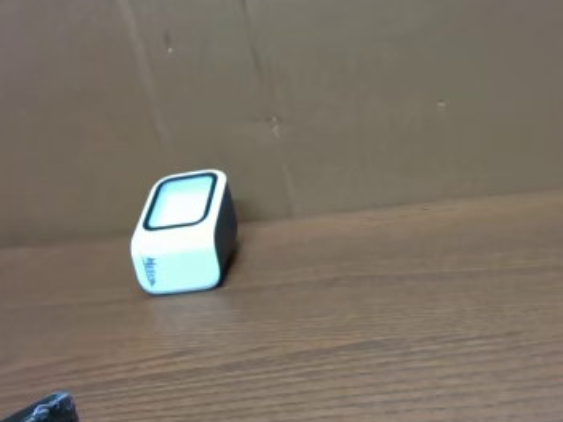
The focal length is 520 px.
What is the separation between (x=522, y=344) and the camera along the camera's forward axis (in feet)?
1.16

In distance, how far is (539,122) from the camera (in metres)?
0.54

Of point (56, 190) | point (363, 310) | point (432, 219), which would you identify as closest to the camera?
point (363, 310)

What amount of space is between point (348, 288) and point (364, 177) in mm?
183

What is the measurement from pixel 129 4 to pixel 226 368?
16.54 inches

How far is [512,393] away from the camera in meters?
0.31

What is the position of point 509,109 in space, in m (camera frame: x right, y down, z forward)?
(0.246, -0.109, 0.545)

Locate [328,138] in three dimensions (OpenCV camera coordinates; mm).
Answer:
(56, -84, 609)

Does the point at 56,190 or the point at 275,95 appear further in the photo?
the point at 56,190

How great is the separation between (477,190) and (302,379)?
33.5 centimetres

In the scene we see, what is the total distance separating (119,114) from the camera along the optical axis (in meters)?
0.66

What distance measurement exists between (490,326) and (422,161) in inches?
10.10

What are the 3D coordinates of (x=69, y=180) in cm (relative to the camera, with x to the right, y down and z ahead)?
(-27.9, -4.0, 72.1)

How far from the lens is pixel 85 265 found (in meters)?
0.67

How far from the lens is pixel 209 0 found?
57.8cm

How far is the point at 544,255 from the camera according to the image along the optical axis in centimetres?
44.9

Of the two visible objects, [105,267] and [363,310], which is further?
[105,267]

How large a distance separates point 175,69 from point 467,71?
0.33m

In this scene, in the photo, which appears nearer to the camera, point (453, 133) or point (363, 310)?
point (363, 310)

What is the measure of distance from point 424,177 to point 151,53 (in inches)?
13.58

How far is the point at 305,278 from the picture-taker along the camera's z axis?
51.1 centimetres

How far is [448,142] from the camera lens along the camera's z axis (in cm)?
57.5

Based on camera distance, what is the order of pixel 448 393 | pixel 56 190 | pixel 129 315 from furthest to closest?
1. pixel 56 190
2. pixel 129 315
3. pixel 448 393
